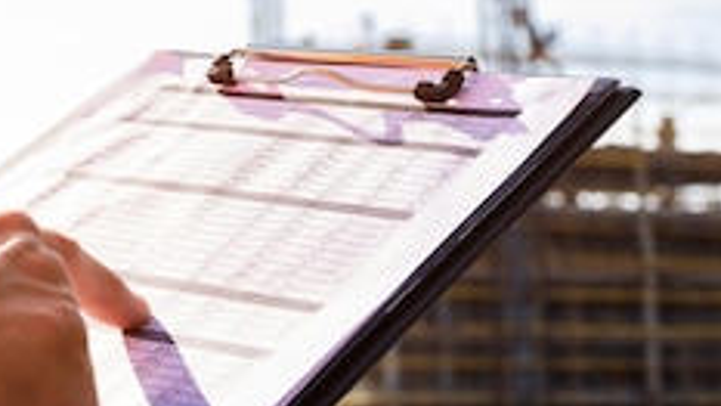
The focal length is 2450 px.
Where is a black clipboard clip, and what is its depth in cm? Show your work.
Location: (335, 69)
Opposite edges: (208, 69), (474, 69)
Apparent size = 474 - 208 = 266 px
True size ≈ 11.5 cm
Depth = focal length × true size / apparent size = 2450 × 11.5 / 266 = 105.9 cm
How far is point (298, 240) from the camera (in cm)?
91.7
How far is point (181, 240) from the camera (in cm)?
94.9
